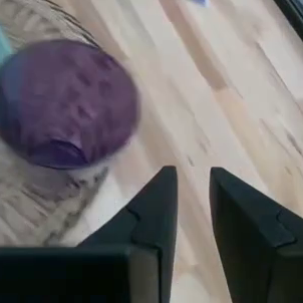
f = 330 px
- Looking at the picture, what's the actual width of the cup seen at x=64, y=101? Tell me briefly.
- The cup seen at x=64, y=101 has a width of 8.9 centimeters.
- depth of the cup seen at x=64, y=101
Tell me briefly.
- In camera coordinates, the cup seen at x=64, y=101 has a depth of 20.3 centimeters.
